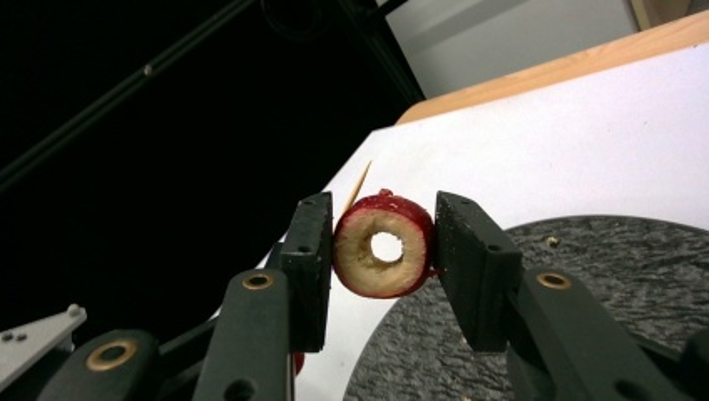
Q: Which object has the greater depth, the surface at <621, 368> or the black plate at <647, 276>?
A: The black plate at <647, 276>.
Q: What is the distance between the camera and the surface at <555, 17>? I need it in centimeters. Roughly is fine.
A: It's roughly 125 cm from the lens.
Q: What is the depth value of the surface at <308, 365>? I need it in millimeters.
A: It's about 286 mm away.
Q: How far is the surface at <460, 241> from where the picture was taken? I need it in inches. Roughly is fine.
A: The surface at <460, 241> sits about 3 in away.
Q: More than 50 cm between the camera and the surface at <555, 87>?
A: No.
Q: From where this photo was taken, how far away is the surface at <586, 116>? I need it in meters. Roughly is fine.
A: About 0.29 m.
